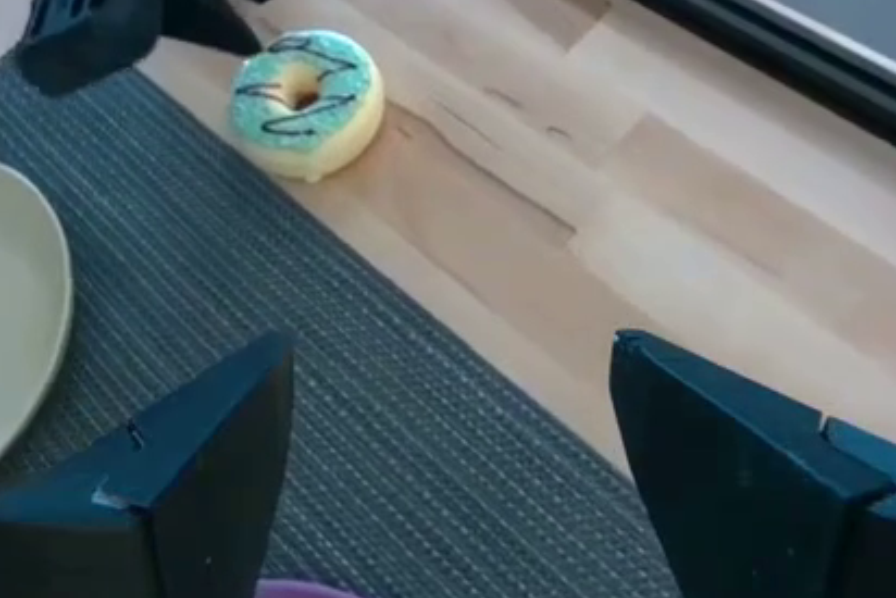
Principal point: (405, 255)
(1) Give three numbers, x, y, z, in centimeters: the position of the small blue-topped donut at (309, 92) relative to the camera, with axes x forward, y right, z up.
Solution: (37.3, -4.7, 8.4)
